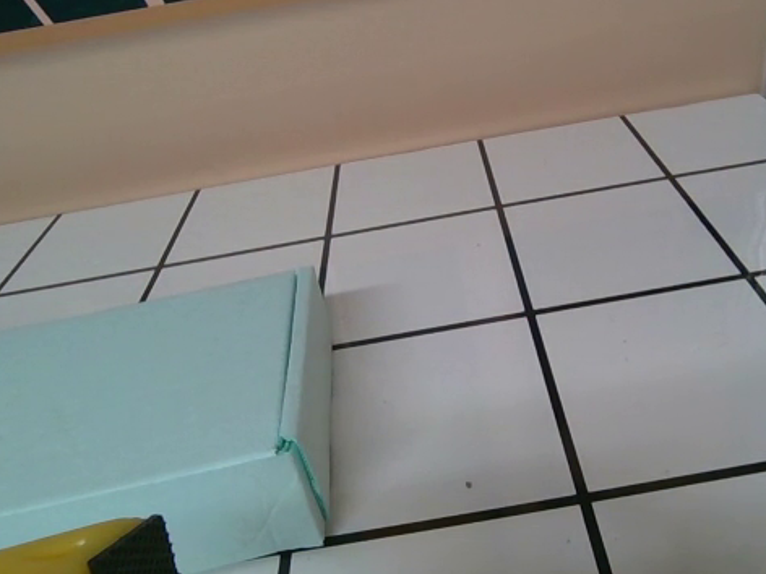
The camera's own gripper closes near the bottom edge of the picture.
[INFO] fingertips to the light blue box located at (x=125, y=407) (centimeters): 16.8
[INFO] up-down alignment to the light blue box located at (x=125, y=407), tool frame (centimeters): down: 5.1
